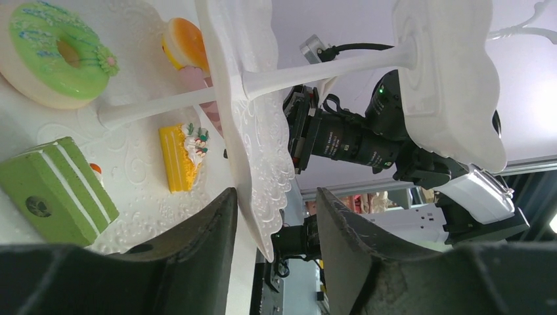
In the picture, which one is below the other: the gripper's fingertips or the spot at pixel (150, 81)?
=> the gripper's fingertips
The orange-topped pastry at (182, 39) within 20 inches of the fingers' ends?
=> yes
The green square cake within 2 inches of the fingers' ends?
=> no
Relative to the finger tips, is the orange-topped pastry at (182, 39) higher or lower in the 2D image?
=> higher
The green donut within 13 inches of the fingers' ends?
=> yes
